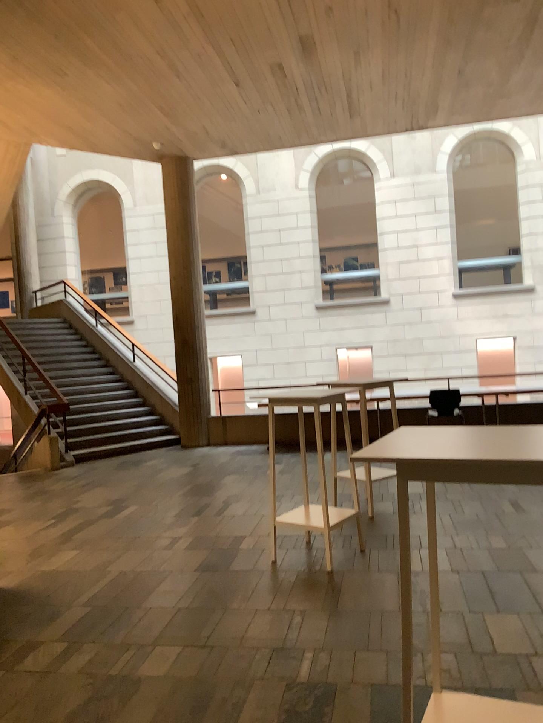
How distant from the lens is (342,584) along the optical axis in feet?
12.1

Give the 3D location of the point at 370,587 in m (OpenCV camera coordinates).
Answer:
(0.59, 1.37, 3.62)

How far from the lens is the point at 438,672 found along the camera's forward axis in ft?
8.55

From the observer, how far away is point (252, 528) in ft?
16.3

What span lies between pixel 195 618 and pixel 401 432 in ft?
6.77

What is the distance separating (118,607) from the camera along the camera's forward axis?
11.8 ft

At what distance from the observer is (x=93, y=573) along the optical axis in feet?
13.7

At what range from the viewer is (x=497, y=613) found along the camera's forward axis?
3.19m

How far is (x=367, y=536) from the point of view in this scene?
181 inches

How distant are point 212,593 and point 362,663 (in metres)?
1.21

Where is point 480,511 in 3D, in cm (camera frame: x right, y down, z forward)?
(171, 125, 496)

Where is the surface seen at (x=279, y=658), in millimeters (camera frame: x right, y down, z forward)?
(35, 1422, 2869)

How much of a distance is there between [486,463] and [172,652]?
2.17 meters

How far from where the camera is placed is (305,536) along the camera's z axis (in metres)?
4.61

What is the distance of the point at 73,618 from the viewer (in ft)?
11.4
